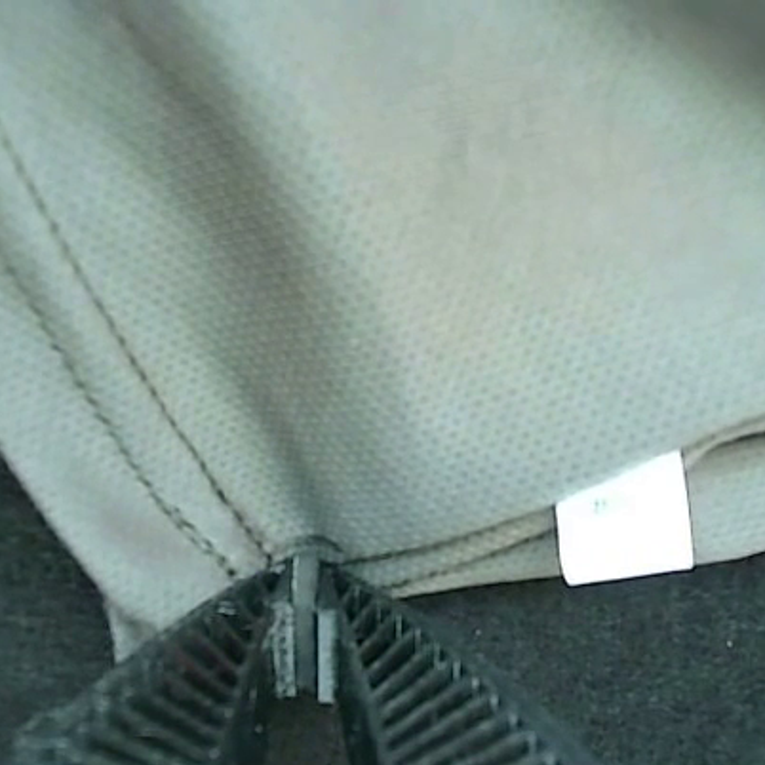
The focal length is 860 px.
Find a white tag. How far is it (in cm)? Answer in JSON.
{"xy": [627, 516], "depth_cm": 15.7}
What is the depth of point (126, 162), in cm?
13.9
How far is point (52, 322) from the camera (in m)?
0.139
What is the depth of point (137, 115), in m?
0.137
